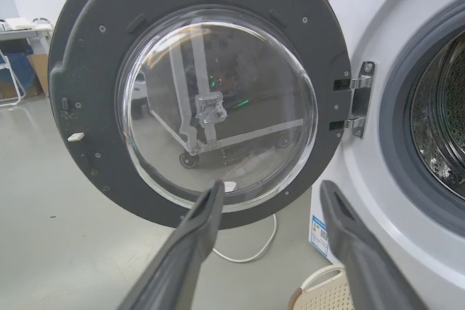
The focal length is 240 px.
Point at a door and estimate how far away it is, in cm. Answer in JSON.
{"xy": [87, 97], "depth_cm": 31.4}
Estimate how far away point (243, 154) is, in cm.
37.0
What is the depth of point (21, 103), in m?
2.862
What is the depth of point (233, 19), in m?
0.302
